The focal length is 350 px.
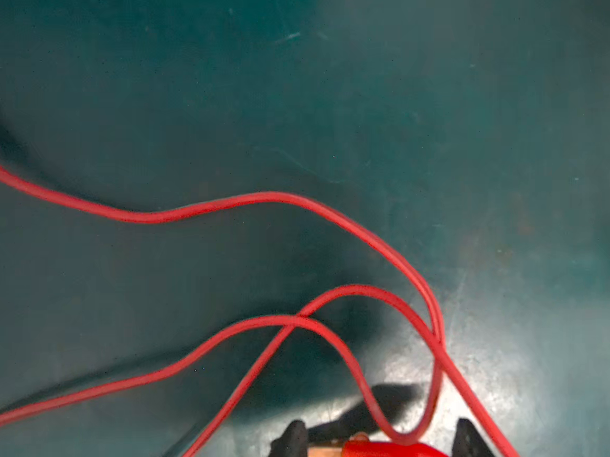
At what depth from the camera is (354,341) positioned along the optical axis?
12.4 centimetres

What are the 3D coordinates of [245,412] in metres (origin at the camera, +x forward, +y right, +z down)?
(0.125, -0.019, 0.059)

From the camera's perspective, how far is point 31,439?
0.127m

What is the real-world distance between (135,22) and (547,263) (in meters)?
0.160

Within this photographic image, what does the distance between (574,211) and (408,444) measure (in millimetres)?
103

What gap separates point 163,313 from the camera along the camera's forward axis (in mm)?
125

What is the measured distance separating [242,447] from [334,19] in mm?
139

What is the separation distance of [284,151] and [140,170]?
0.144 feet

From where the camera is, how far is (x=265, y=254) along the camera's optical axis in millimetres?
124

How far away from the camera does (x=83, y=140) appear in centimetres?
12.4

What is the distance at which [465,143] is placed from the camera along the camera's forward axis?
0.397 ft

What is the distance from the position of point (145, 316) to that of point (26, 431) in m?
0.047

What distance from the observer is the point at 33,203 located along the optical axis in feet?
0.408

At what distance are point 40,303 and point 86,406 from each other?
0.033 m

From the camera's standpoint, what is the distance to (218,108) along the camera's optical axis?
0.402ft

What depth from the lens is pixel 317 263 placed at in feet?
0.404

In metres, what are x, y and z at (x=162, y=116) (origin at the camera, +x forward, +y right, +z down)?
(0.123, -0.042, -0.032)

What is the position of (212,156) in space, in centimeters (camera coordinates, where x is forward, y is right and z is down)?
(12.3, -2.8, -2.1)
